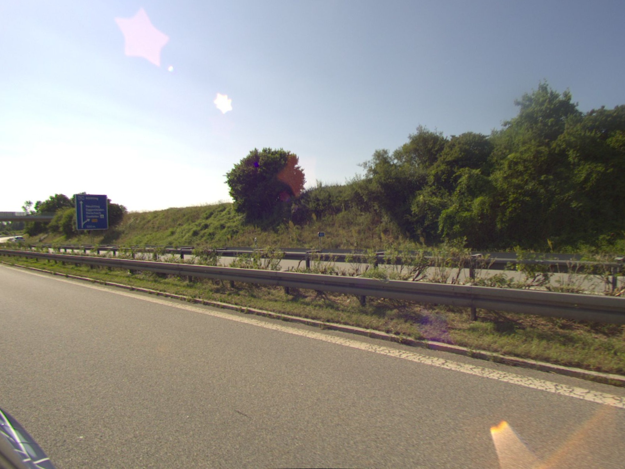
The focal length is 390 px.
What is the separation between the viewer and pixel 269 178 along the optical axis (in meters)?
37.8

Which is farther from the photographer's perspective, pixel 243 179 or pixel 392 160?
pixel 243 179

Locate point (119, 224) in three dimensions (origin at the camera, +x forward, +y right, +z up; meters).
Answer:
(68.85, -33.80, 1.63)

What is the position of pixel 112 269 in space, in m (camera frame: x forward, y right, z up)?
(14.07, -7.15, -1.23)

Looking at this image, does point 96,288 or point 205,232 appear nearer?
point 96,288

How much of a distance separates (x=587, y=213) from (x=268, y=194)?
26182 mm

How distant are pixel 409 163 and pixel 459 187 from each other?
6564 mm

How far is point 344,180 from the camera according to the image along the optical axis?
3220 cm

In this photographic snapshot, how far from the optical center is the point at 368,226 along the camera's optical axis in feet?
94.8

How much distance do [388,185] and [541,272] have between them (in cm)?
2048

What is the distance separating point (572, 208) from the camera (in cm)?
1930

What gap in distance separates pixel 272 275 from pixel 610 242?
17644 mm

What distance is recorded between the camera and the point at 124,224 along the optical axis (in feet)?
215

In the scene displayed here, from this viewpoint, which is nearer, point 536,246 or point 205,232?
point 536,246

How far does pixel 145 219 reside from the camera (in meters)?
63.1

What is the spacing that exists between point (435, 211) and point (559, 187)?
20.8 feet

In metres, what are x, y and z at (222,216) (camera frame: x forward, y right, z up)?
(46.10, -10.60, 2.10)

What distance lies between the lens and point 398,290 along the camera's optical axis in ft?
20.1

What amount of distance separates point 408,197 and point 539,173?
25.3ft

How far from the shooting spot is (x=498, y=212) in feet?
68.0

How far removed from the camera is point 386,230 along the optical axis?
27.2m

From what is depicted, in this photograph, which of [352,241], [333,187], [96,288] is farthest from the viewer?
[333,187]

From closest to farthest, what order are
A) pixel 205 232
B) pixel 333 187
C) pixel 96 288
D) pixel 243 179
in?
pixel 96 288 < pixel 333 187 < pixel 243 179 < pixel 205 232
